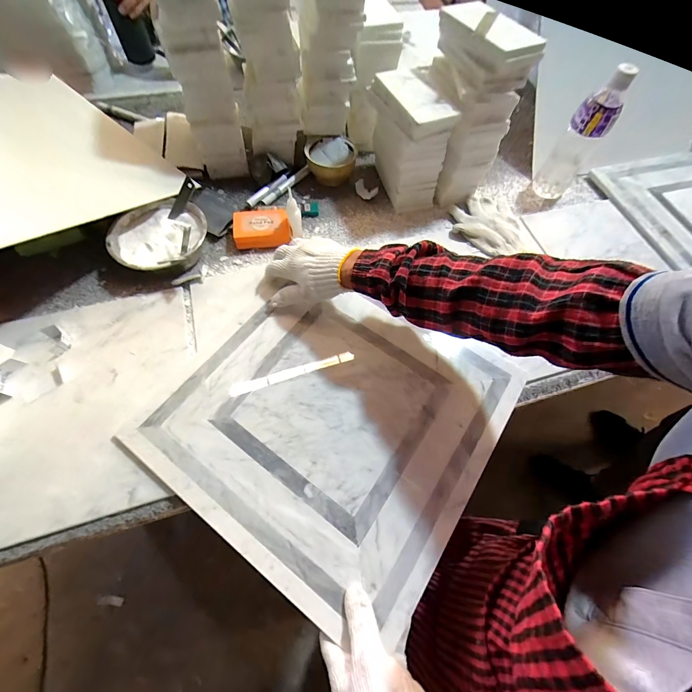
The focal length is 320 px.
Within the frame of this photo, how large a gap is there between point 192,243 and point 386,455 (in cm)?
45.2

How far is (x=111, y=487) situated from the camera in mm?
383

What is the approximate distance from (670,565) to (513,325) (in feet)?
0.612

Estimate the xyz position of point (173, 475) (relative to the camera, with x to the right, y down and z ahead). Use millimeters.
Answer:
(-205, 155, 382)

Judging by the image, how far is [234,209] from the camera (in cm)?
58.0

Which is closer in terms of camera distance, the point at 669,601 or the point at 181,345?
the point at 669,601

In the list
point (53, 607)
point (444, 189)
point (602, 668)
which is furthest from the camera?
point (53, 607)

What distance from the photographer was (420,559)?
35.7 centimetres

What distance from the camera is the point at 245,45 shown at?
53.4cm

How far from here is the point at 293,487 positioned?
383mm

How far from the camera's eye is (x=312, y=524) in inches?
14.43

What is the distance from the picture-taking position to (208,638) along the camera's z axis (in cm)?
94.9

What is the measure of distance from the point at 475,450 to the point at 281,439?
0.817ft

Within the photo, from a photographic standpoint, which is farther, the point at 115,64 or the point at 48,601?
the point at 48,601

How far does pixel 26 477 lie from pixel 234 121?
2.066 ft

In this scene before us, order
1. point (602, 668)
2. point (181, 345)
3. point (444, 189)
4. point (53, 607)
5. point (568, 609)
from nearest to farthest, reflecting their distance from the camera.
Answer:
point (602, 668) < point (568, 609) < point (181, 345) < point (444, 189) < point (53, 607)

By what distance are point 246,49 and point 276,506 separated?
0.710 m

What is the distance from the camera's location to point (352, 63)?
1.867ft

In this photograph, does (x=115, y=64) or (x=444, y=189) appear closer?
(x=444, y=189)

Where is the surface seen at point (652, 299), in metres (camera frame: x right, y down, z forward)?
(0.215, -0.033, 0.225)

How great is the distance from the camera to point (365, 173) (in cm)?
65.2

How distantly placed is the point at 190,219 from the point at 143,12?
0.593 metres

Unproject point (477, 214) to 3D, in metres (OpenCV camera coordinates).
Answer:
(0.242, -0.244, 0.593)
